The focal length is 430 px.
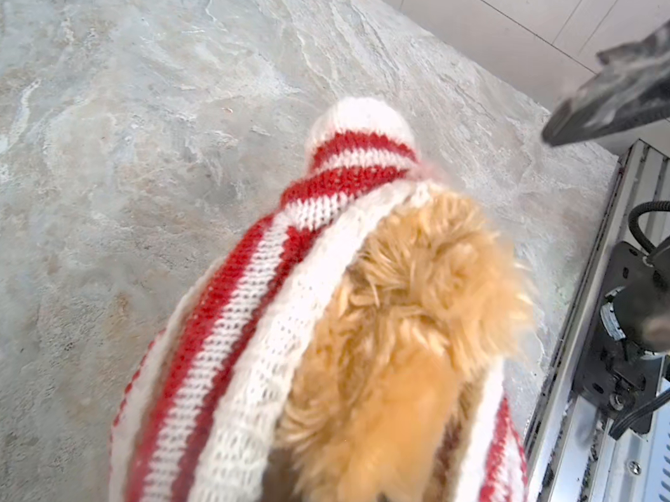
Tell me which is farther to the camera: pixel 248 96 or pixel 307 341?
pixel 248 96

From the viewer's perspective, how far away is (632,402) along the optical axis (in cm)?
36.9

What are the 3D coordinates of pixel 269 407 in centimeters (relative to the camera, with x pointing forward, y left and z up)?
(8.8, 1.3, -3.0)

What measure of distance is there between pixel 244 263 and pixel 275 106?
0.40 metres

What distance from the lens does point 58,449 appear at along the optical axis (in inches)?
11.19

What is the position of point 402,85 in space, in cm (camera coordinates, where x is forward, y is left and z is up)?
(54.9, -8.8, 20.2)

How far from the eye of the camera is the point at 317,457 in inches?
3.13

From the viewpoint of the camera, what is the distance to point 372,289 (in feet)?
0.31

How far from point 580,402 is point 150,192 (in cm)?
42.7

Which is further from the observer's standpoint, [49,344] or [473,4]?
[473,4]

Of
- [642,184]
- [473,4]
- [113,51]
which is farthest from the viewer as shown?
[473,4]

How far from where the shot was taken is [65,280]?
0.34 m

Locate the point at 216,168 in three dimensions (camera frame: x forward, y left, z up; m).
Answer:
(0.419, 0.116, 0.075)

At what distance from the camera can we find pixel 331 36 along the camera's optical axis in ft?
1.86

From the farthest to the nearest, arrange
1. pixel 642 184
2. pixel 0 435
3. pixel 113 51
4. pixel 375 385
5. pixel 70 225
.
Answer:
1. pixel 642 184
2. pixel 113 51
3. pixel 70 225
4. pixel 0 435
5. pixel 375 385

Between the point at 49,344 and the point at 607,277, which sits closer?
the point at 49,344

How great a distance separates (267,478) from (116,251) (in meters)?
0.32

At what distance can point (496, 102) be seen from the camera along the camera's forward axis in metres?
0.58

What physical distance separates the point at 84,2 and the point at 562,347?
630 mm

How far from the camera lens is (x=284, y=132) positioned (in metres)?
0.46

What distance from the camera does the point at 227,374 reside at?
98 millimetres

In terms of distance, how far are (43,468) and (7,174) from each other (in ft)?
0.76

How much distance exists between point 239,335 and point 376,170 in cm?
5.3
